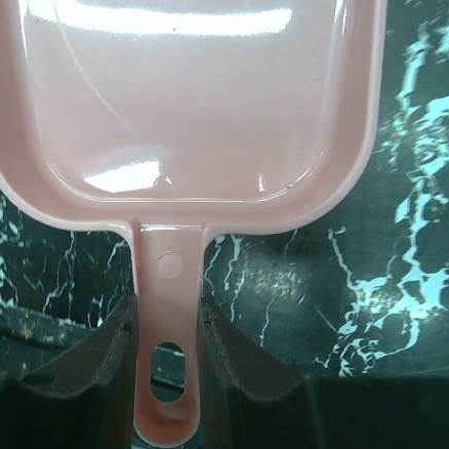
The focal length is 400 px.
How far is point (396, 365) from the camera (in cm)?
27.9
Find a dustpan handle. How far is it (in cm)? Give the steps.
Location: (167, 253)
Endpoints: (164, 446), (168, 227)
Size in pixels = √((168 - 164)² + (446 - 227)²) = 219 px
True size ≈ 7.8 cm
Distance = focal length · true size / size in pixels = 400 · 7.8 / 219 = 14.2 cm
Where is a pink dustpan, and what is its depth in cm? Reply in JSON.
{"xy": [171, 125], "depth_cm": 15.5}
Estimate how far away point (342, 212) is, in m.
0.276
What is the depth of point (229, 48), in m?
0.146
